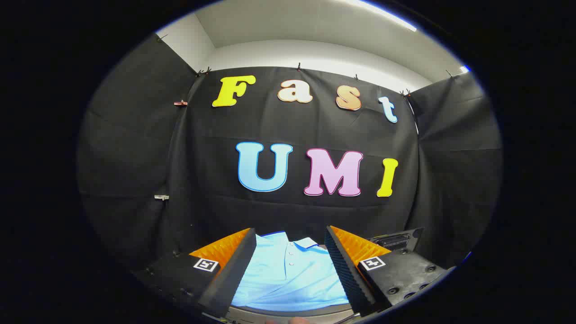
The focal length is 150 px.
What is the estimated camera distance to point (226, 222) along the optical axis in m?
0.76

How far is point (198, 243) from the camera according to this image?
2.339 ft

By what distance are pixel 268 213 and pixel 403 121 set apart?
135.6cm

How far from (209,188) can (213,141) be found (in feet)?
1.06

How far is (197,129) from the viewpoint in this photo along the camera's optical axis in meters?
0.75

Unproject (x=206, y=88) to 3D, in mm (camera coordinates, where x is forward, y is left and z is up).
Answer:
(765, 624, 637)

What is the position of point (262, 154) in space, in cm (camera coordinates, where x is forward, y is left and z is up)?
(80.7, 16.7, 6.9)

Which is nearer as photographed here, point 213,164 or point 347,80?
point 213,164

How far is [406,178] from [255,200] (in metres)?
1.13

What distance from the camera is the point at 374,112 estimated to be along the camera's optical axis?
902mm

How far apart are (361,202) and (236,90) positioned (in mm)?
1182

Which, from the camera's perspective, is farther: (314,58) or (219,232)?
(314,58)

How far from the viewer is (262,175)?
80.1cm

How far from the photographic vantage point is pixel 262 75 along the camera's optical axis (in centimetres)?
82.5

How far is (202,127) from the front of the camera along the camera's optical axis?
758mm

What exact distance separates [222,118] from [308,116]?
21.14 inches

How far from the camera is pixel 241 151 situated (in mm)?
786

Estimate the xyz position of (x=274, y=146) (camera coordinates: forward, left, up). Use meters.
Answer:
(0.819, 0.100, 0.120)

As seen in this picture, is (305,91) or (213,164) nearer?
(213,164)

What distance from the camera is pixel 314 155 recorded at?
845mm

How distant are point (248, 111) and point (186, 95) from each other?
534mm
